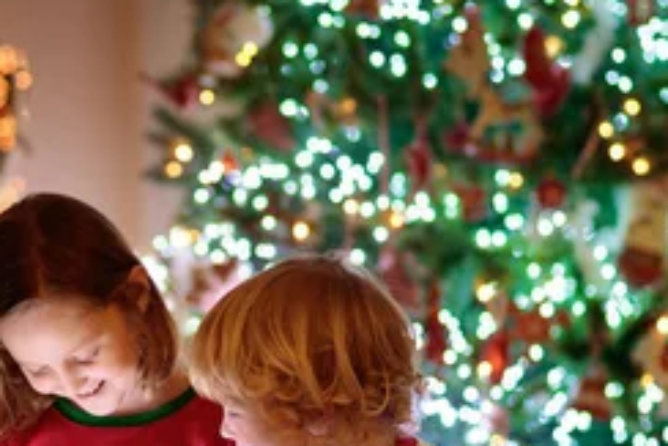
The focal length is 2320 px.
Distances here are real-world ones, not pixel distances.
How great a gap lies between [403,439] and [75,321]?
0.39m

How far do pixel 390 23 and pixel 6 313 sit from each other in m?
1.76

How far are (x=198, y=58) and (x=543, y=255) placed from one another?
0.81 meters

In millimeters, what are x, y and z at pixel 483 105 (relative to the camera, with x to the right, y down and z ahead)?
(269, -213, 4254)

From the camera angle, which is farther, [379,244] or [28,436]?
[379,244]

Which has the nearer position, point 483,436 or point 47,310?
point 47,310

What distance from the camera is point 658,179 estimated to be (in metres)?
4.22

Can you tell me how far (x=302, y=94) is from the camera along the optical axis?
422 cm

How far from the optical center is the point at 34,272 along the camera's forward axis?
2572mm

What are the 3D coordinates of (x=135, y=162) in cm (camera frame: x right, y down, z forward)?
(-44, -13, 511)

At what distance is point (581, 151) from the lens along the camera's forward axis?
423cm

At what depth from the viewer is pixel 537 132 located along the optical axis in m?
4.26

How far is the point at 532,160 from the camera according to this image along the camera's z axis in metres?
4.22

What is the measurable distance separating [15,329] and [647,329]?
1859 millimetres

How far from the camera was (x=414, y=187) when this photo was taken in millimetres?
4167

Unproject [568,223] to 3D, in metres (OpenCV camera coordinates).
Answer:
(0.42, 0.00, 4.26)

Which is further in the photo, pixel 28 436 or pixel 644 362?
pixel 644 362

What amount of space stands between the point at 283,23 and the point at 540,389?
81cm

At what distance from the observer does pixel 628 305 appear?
4233mm

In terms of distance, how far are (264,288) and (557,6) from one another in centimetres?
187

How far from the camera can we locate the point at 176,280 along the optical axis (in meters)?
4.67
